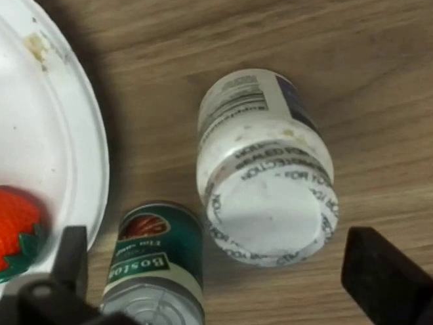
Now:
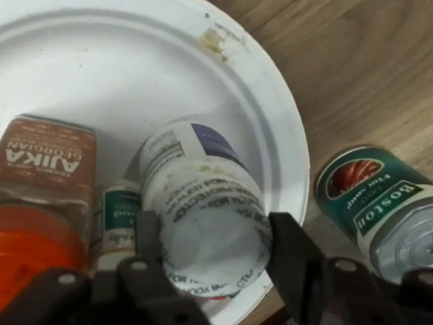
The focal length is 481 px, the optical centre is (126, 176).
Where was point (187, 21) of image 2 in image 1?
[14, 18]
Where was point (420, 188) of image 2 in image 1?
[167, 267]
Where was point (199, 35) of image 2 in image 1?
[23, 36]
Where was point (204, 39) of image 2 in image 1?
[28, 42]
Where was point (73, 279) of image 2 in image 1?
on the gripper
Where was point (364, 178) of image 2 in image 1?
[143, 235]
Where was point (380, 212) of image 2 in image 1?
[124, 272]
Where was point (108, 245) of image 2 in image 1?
out of view
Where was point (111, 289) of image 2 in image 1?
on the gripper
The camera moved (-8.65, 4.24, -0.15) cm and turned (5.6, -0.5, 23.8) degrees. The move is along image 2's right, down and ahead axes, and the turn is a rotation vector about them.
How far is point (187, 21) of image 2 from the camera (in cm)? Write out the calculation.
Match in image 1: (14, 18)
Lens distortion: small
Without the rotation = (14, 18) rotated by (-5.6, 0.5, -23.8) degrees = (-23, 123)
Shift in x = -23 - 187 = -210 px
Pixels from centre = -23 - 126 = -149 px
Depth = (focal length * move right - pixels from centre * move ahead) / shift = (481 * (-8.65) - (-149) * (-0.15)) / (-210) = (-4160.65 - 22.35) / (-210) = -4183 / (-210) = 19.9 cm
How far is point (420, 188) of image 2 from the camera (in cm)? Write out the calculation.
Match in image 1: (167, 267)
Lens distortion: small
Without the rotation = (167, 267) rotated by (-5.6, 0.5, -23.8) degrees = (216, 290)
Shift in x = 216 - 420 = -204 px
Pixels from centre = 216 - 126 = 90 px
Depth = (focal length * move right - pixels from centre * move ahead) / shift = (481 * (-8.65) - 90 * (-0.15)) / (-204) = (-4160.65 - (-13.5)) / (-204) = -4147.15 / (-204) = 20.3 cm
